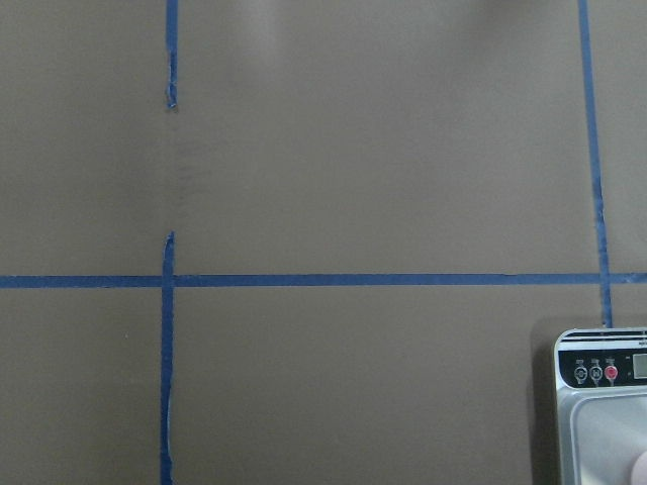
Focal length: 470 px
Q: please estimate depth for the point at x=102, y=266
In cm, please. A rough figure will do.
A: 39cm
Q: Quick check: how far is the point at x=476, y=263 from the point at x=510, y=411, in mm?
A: 137mm
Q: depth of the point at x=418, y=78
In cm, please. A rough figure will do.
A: 44cm
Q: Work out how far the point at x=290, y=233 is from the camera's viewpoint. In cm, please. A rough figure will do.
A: 41cm
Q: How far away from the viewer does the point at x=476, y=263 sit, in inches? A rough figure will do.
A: 17in
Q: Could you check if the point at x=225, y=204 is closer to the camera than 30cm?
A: no
